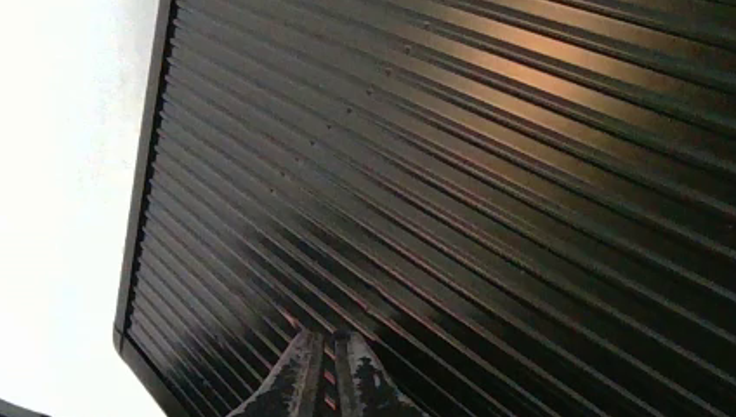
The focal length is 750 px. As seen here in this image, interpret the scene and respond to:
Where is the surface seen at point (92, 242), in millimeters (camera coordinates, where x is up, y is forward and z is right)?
(-19, 401, -151)

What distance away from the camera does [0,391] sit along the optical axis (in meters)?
0.546

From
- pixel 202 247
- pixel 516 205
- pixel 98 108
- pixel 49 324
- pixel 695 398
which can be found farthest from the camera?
pixel 49 324

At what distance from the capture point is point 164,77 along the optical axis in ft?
0.679

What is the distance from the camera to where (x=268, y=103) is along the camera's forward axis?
17.2 centimetres

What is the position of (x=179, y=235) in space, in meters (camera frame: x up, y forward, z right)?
(-0.008, 0.205, -0.053)

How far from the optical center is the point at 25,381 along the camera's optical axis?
0.502 m

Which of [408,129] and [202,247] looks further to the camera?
[202,247]

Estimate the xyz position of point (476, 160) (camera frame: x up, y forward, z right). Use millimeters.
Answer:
(8, 126, 18)

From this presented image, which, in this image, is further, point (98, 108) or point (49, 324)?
point (49, 324)

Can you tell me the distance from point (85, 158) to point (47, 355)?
0.143m

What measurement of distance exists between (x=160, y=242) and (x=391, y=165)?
9.8 cm

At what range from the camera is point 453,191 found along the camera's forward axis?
12.9cm

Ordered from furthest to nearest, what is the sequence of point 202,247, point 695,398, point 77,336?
1. point 77,336
2. point 202,247
3. point 695,398

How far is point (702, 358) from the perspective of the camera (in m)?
0.097

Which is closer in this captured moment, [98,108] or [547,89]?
[547,89]

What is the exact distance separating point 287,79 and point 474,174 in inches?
2.29

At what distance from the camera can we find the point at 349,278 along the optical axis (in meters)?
0.151

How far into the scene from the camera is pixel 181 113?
0.202 m

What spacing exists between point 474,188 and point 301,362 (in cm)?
4.0

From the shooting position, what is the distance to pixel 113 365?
388 mm

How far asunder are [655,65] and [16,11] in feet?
1.544

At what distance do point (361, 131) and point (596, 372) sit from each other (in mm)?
65
